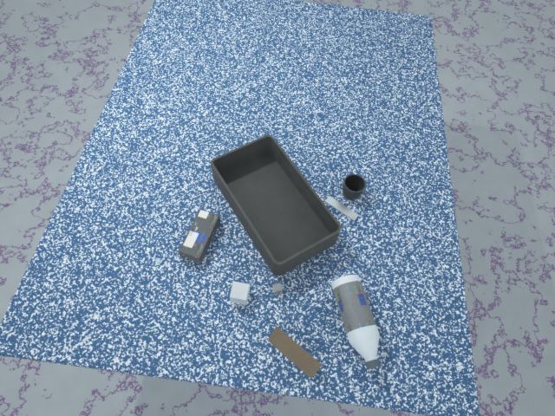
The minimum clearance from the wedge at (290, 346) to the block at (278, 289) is 0.08 m.
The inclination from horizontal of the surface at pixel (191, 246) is 0°.
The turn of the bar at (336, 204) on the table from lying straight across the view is 38°.
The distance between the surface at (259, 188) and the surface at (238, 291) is 0.29 m.
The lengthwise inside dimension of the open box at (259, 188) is 0.32 m.
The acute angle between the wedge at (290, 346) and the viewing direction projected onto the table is 54°.
